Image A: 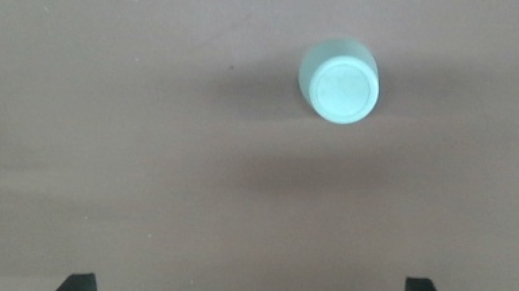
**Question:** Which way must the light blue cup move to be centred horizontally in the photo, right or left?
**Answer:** left

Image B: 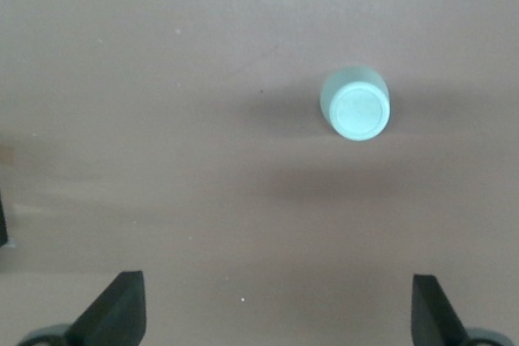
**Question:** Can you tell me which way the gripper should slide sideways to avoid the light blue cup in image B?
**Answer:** left

